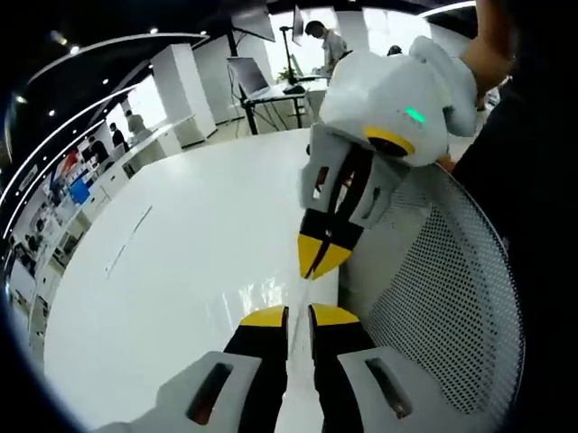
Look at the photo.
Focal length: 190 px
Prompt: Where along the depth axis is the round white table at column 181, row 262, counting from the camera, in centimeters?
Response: About 36.1 centimeters

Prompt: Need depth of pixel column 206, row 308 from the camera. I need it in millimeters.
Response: About 266 millimeters

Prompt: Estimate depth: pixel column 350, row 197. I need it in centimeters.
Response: About 14.8 centimeters

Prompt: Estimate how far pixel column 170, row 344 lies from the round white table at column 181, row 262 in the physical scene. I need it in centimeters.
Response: About 18.6 centimeters

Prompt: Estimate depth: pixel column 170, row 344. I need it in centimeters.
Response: About 22.7 centimeters

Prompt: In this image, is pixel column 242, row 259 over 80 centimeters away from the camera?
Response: Nope

